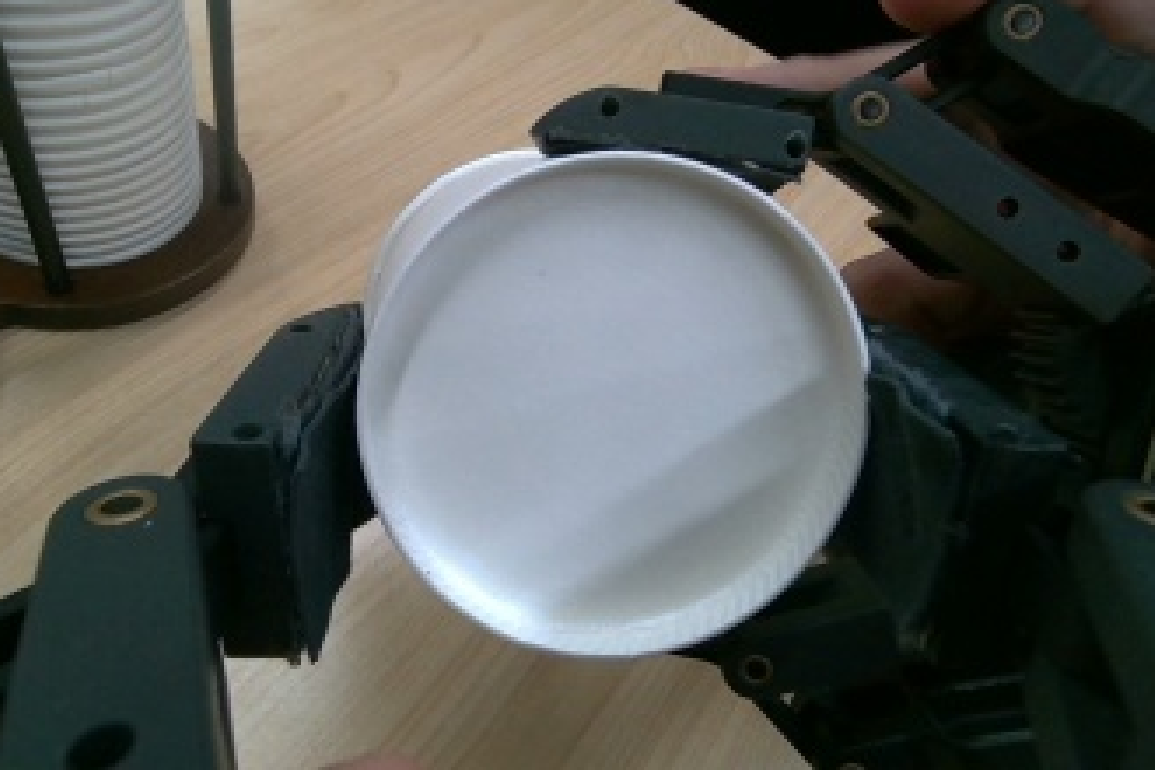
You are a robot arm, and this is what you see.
Is the white cup @ <614, 397> small enough across to fit a 0.1m opening?
1: No
2: Yes
-> 2
Tell me how far into the scene the white cup @ <614, 397> sits, measured from the camera.
1: 0.526m
2: 0.288m
3: 0.158m
4: 0.086m
-> 4
